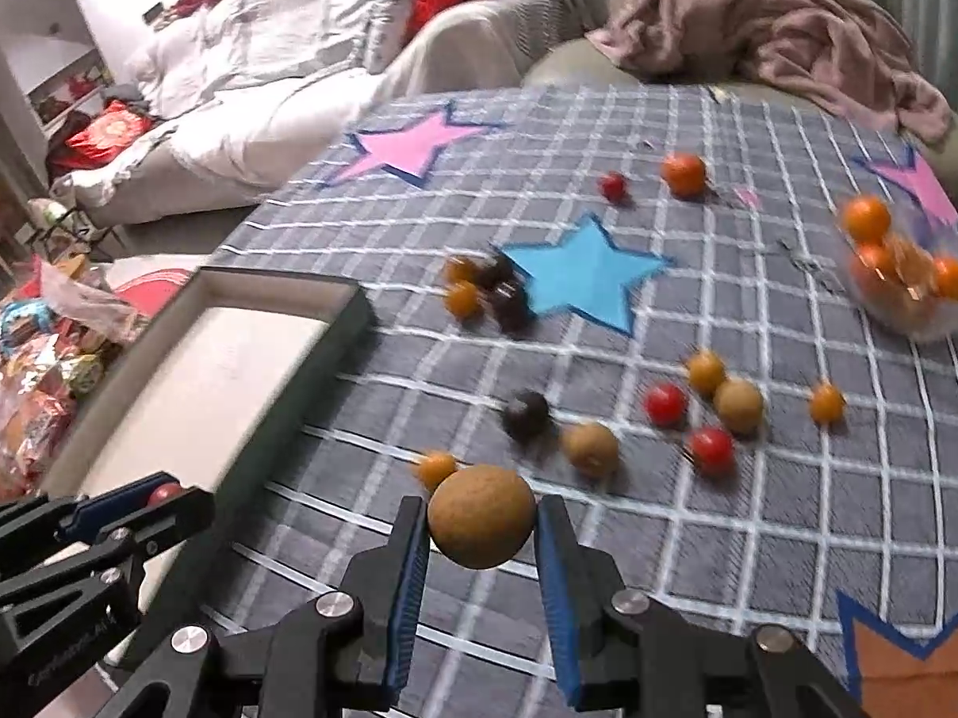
Determine whether the tan round fruit at 484,508 is narrower than 6.4 cm.
[1] No
[2] Yes

[2] Yes

Judging from the image, how far is the tan round fruit at 484,508 from the red cherry tomato at 709,448?
[1] 3.2 cm
[2] 1.5 cm
[3] 6.8 cm
[4] 14.5 cm

[4] 14.5 cm

ok so the blue star at 585,276 and the tan round fruit at 484,508, which one is further away from the camera in this shot
[1] the tan round fruit
[2] the blue star

[2] the blue star

